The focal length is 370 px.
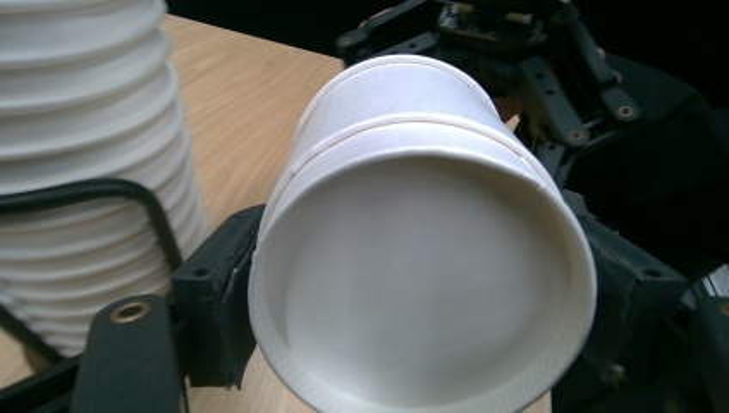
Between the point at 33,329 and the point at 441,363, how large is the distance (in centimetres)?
17.7

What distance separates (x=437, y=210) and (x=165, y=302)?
0.170ft

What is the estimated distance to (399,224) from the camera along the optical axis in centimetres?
6.7

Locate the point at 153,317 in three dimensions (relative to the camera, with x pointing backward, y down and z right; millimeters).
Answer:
(-63, 19, -36)

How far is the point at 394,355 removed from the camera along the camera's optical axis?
76mm

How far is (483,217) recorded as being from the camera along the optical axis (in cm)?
6.6

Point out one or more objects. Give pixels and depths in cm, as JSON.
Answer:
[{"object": "cup", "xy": [422, 258], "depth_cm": 6.9}]

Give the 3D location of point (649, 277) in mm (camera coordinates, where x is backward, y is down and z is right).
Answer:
(-66, 13, 50)

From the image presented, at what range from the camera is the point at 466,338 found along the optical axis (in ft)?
0.24

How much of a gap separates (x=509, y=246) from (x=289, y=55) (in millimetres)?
511

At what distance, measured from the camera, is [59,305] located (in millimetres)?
144

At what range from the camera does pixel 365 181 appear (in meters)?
0.06

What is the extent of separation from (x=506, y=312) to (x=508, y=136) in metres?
0.03

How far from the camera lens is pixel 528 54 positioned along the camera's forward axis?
0.537ft

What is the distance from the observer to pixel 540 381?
0.07 m

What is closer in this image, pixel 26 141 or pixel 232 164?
pixel 26 141

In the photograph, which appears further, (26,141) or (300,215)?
(26,141)

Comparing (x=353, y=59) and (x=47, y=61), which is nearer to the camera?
(x=47, y=61)
